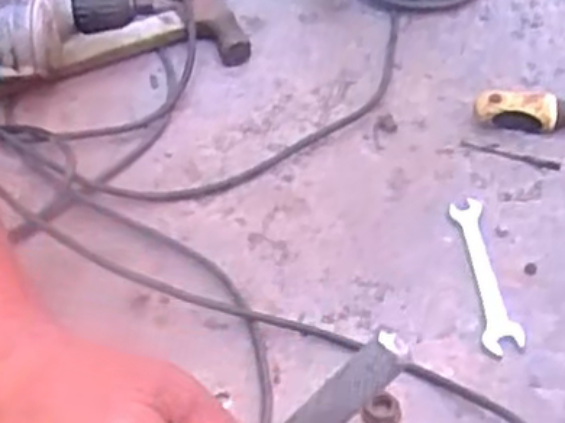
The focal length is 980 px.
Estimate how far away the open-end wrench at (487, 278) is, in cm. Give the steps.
Edge pixels: (452, 203), (502, 358)
True span across the view ≈ 12.0 cm
Span in pixels = √((502 - 452)² + (358 - 203)²) = 163 px
Depth = focal length · true span / span in pixels = 980 · 12.0 / 163 = 72.1 cm
